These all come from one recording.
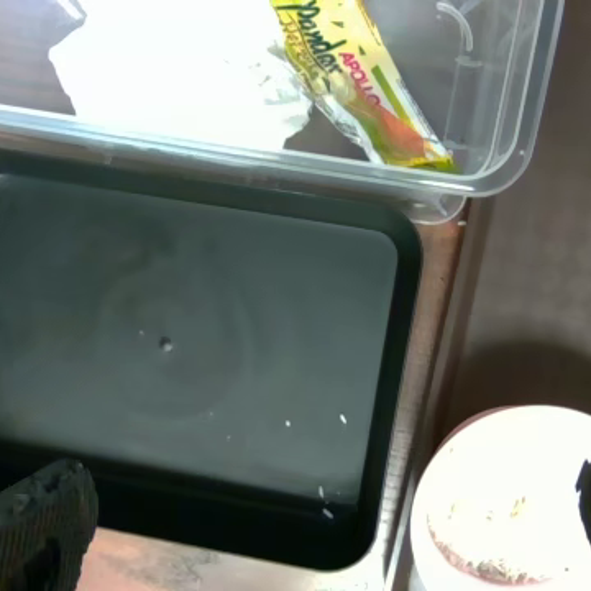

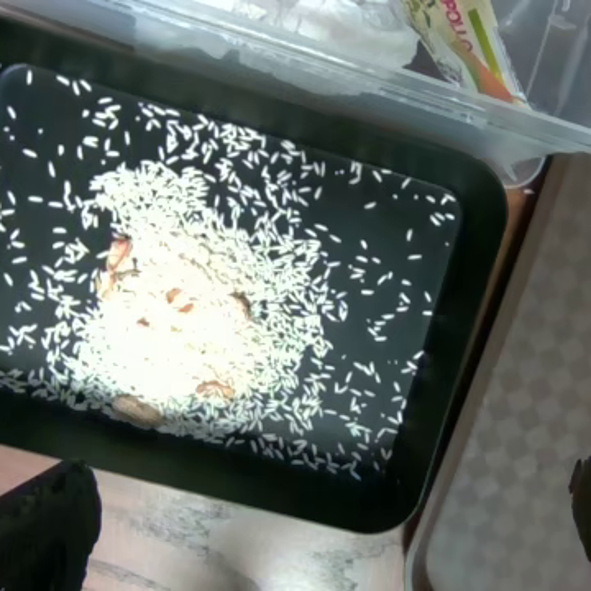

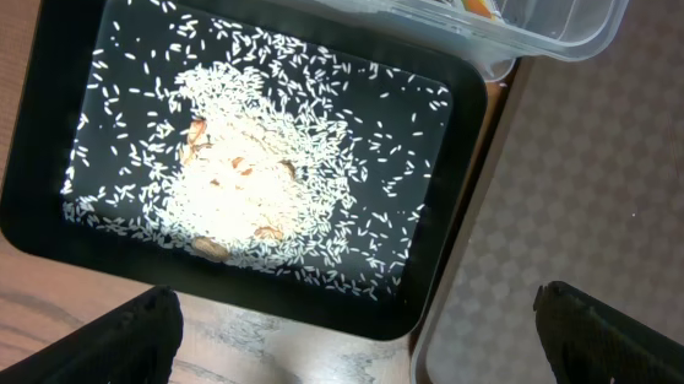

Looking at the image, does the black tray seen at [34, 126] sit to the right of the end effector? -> no
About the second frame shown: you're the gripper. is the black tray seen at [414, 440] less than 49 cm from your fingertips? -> yes
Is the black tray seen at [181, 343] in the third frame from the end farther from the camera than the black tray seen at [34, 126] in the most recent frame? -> yes
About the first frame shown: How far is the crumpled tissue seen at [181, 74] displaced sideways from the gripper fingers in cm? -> 7.6 cm left
